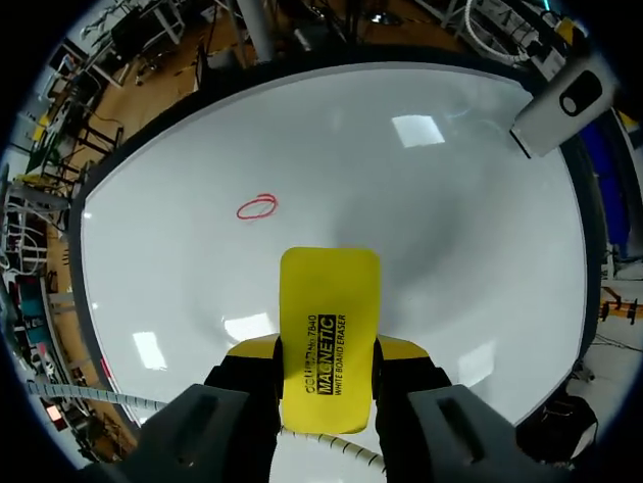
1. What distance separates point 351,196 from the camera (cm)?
18.2 cm
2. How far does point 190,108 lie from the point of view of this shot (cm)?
20.8 cm
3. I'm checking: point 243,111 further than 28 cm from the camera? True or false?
False
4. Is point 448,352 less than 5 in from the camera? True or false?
False
